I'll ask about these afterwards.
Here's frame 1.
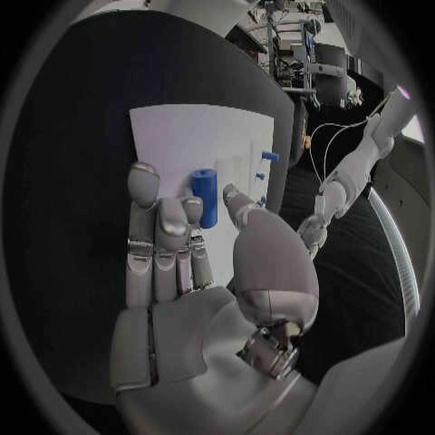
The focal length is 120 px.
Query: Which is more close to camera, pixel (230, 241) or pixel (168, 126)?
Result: Pixel (168, 126).
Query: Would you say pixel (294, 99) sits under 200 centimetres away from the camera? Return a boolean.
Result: True
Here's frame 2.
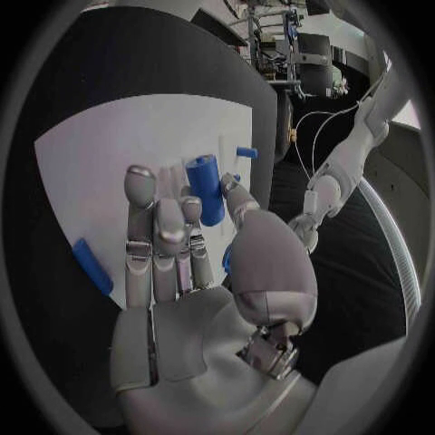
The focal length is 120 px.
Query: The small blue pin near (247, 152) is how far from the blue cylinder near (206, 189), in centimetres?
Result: 14.4 centimetres.
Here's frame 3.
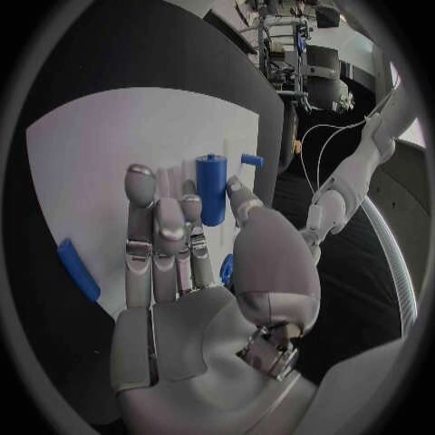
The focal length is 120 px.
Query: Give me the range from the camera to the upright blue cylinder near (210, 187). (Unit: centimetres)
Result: 13.3 centimetres.
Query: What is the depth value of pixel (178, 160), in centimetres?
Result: 13.2 centimetres.
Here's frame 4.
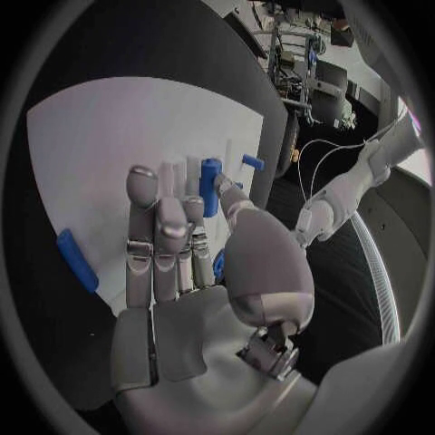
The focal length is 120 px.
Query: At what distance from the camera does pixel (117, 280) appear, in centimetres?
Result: 11.4 centimetres.
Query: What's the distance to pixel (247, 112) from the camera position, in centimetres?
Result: 21.3 centimetres.
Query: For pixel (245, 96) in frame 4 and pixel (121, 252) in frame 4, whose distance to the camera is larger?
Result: Pixel (245, 96) in frame 4.
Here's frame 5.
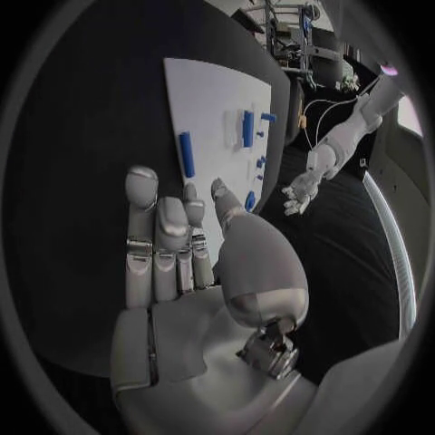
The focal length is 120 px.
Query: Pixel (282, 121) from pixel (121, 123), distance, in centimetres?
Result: 71.5 centimetres.
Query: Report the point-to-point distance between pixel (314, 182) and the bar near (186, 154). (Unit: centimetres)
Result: 41.4 centimetres.
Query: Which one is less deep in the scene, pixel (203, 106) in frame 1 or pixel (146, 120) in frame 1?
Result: Pixel (146, 120) in frame 1.
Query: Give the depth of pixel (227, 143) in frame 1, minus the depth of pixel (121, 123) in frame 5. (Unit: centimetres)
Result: 9.6 centimetres.
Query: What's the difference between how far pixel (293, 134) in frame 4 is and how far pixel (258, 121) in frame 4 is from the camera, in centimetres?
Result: 84.0 centimetres.
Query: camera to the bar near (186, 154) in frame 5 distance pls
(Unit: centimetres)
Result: 15.2 centimetres.
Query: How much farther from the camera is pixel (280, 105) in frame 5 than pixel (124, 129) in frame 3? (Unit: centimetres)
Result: 35.9 centimetres.
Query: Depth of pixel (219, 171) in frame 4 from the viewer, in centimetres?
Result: 14.9 centimetres.
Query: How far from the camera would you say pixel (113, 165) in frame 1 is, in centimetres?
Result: 8.8 centimetres.
